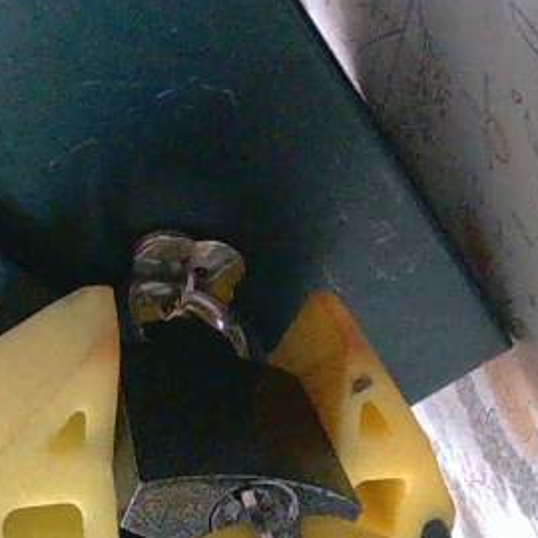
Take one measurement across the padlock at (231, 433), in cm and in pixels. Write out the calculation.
Actual span ≈ 2.9 cm
Edge pixels: (118, 427), (327, 439)
Apparent span = √((327 − 118)² + (439 − 427)²) = 209 px
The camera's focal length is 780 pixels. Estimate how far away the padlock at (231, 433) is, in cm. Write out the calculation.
Depth = focal length × actual span ÷ apparent span = 780 × 2.9 ÷ 209 = 10.8 cm
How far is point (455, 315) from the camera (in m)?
0.16
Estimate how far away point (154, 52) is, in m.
0.10
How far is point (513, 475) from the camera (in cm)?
25.8
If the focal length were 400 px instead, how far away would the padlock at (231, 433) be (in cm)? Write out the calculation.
Depth = focal length × actual span ÷ apparent span = 400 × 2.9 ÷ 209 = 5.6 cm
